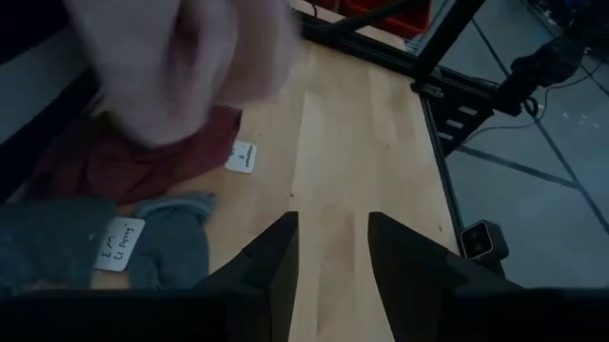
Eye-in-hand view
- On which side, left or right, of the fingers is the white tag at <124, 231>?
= left
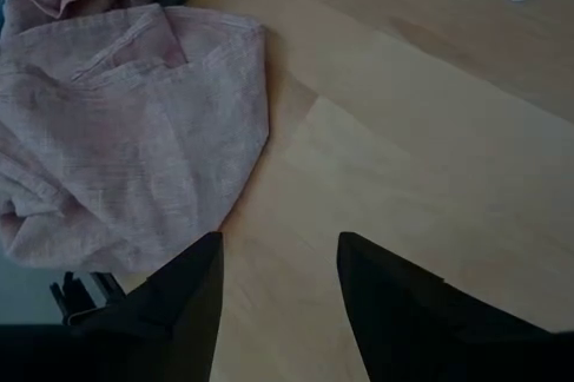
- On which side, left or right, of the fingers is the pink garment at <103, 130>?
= left
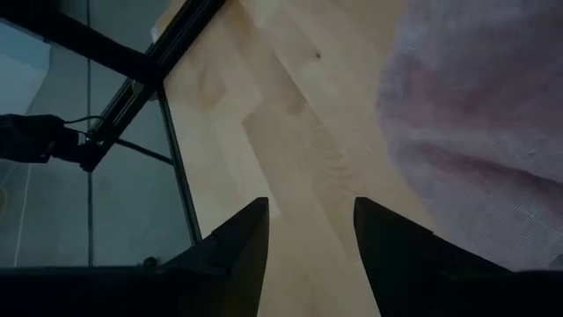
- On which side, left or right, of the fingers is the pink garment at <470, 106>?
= right
